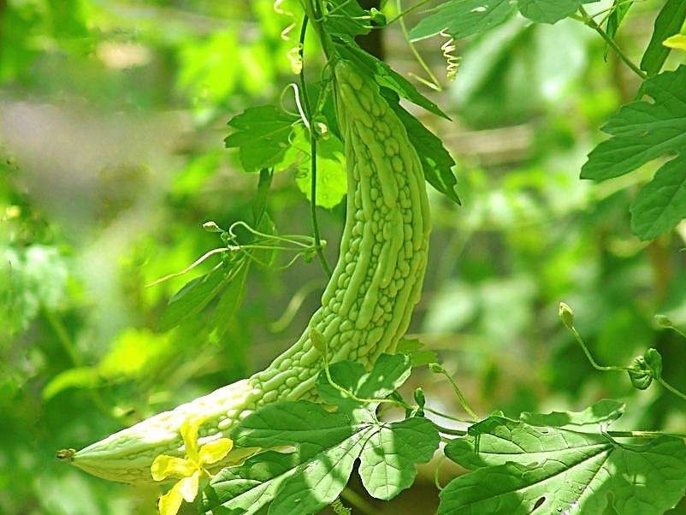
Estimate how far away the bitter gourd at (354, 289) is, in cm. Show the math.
Endpoints: (376, 85), (98, 477)
Actual size ≈ 21.8 cm
Apparent size = √((376 - 98)² + (477 - 85)²) = 481 px
Focal length ≈ 3650 px
Depth = focal length × actual size / apparent size = 3650 × 21.8 / 481 = 165.4 cm
